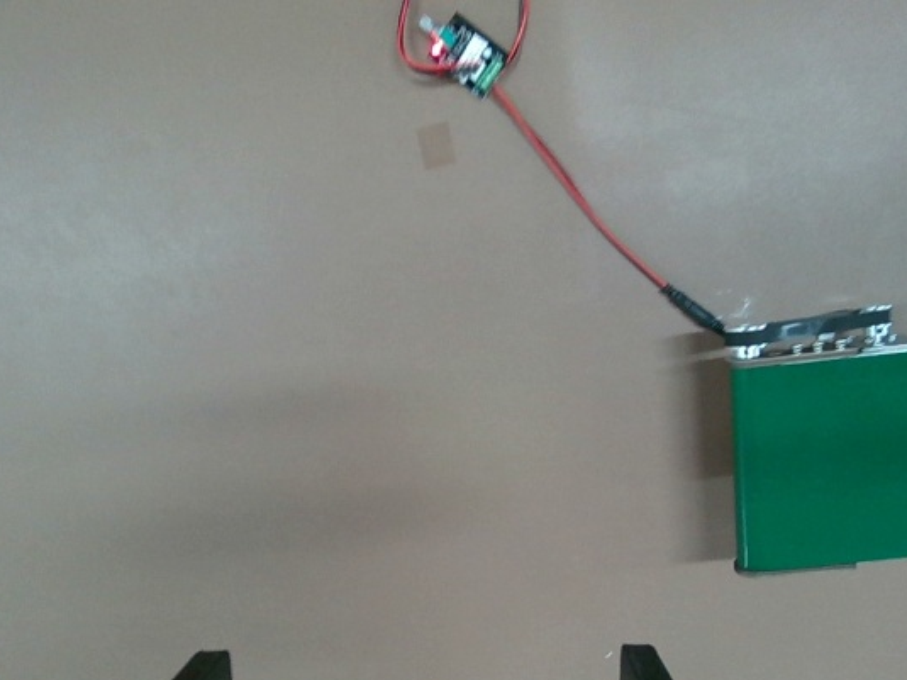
Q1. Fingertips: closer than 1000 mm to the small circuit board @ x=460, y=46?
A1. Yes.

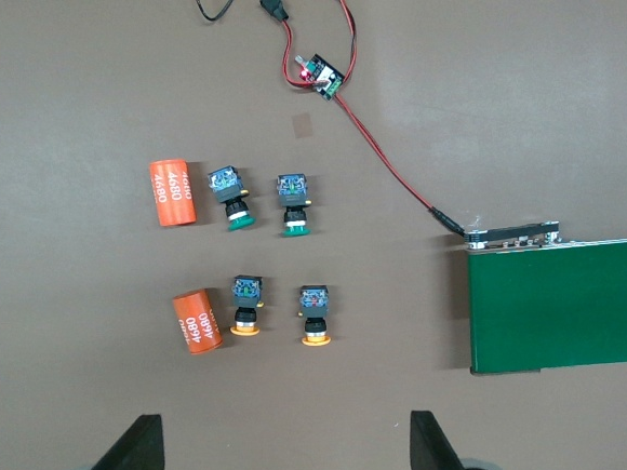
Q2. Fingertips: closer than 250 mm to the orange cylinder @ x=172, y=191?
A2. No.

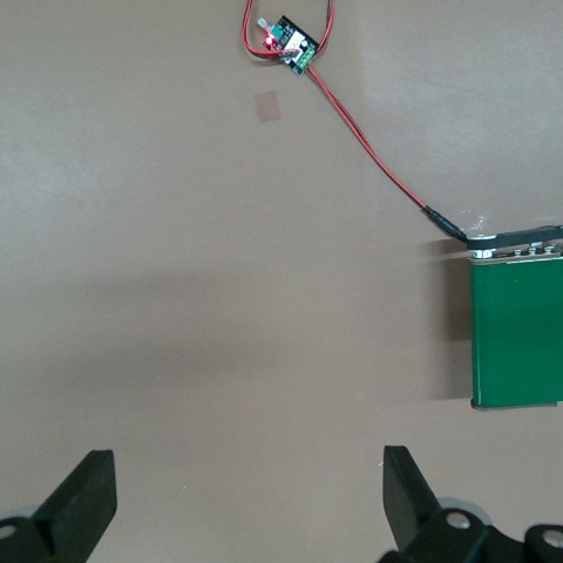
Q3. Fingertips: closer than 1100 mm to the small circuit board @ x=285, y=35?
A3. Yes.

